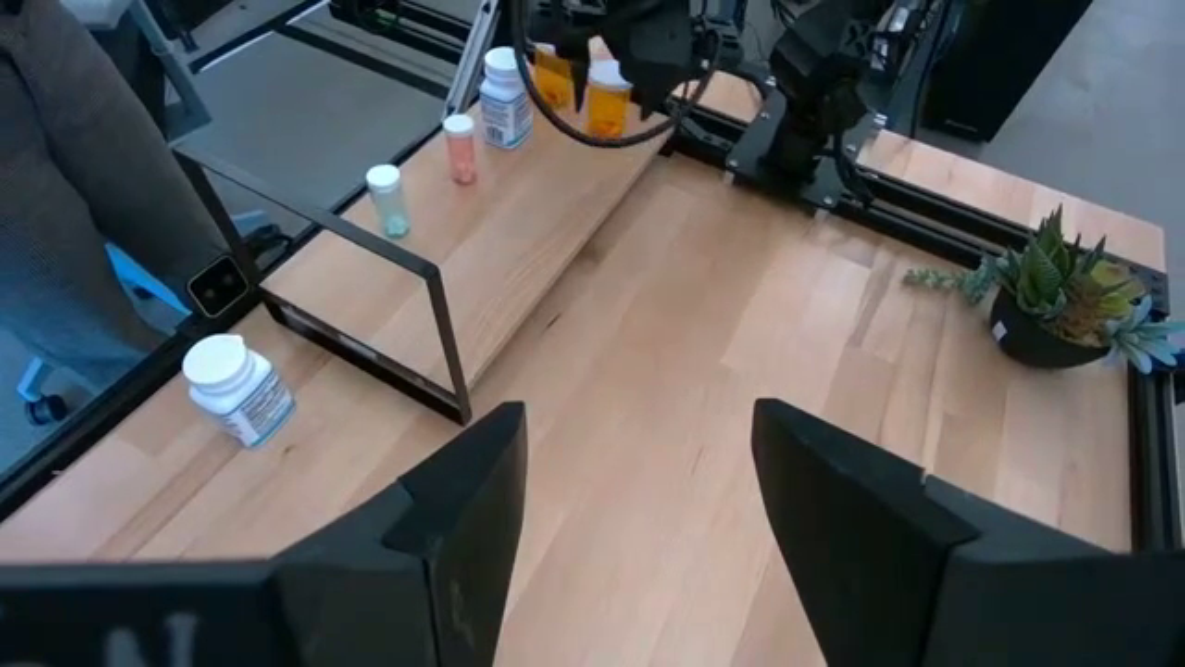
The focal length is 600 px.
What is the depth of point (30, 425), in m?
1.290
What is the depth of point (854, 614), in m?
0.075
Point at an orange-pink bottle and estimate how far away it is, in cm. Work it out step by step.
Pixel: (458, 123)
Endpoints: (457, 115), (462, 183)
Apparent size = sqrt((462 - 457)**2 + (183 - 115)**2) = 68 px
Actual size ~ 6.3 cm
Depth = focal length * actual size / apparent size = 600 * 6.3 / 68 = 55.6 cm
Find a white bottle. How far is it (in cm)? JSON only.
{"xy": [236, 388], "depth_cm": 40.0}
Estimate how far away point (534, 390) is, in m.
0.494
